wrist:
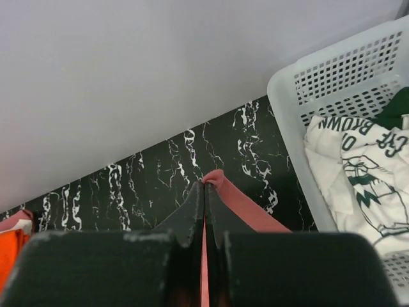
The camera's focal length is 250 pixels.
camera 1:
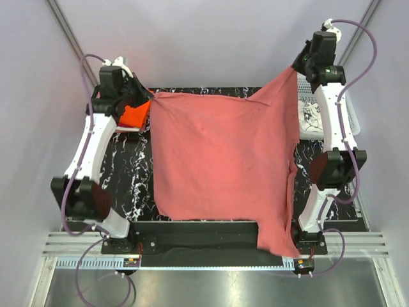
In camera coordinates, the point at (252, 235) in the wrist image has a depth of 3.5 cm.
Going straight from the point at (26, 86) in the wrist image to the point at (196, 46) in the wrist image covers 23.4 cm.
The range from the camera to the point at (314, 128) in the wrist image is 43.7 cm.
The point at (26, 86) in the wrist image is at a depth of 32.8 cm.
